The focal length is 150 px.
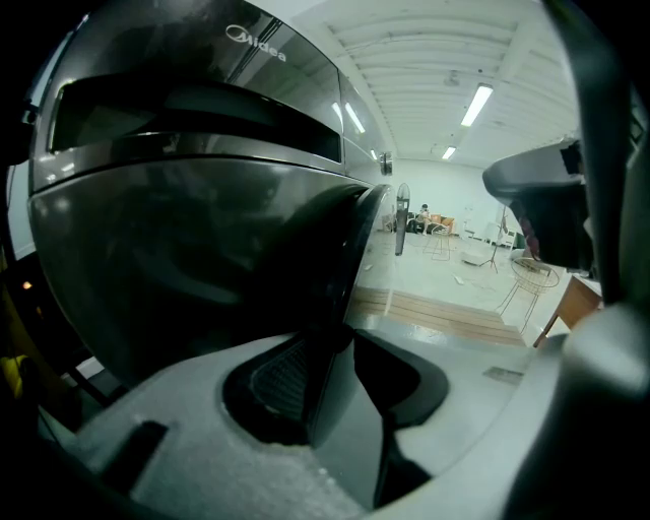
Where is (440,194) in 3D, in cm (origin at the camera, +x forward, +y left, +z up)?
(432.6, -377.9, 218.2)

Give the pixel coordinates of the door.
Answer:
[203,254]

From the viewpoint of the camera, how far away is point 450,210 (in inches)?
168.14

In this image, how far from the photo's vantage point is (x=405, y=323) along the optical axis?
0.92 m

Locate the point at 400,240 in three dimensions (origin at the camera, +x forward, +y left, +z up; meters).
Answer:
(2.632, -1.304, 0.336)

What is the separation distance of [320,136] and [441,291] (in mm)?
2071

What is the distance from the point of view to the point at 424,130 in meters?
2.71

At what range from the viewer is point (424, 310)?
1091mm

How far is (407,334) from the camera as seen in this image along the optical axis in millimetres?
806

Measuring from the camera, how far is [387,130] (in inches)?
119.25

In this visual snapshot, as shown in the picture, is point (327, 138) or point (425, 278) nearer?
point (327, 138)

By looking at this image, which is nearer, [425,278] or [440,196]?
[425,278]

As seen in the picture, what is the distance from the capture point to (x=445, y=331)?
82.2 cm

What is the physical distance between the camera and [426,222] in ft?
14.96

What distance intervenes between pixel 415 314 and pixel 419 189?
5.22 meters

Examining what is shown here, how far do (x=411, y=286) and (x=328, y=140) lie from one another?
6.314 ft

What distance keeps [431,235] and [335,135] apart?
5481mm

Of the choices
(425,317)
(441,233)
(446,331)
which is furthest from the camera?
(441,233)
